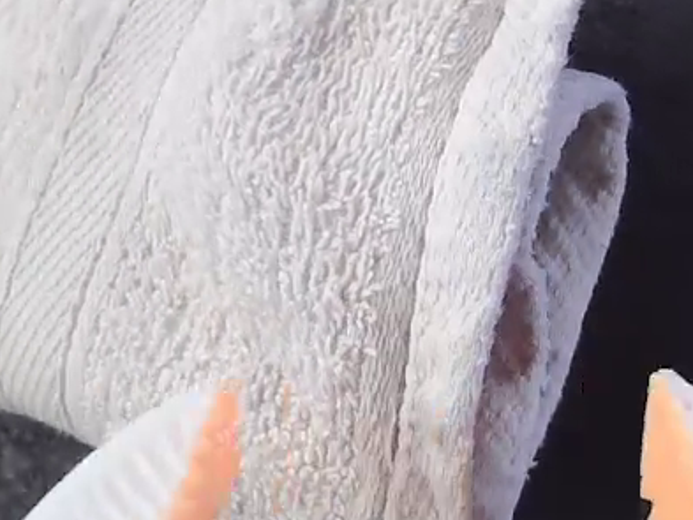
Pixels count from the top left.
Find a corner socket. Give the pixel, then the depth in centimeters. no corner socket visible
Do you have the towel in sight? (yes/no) yes
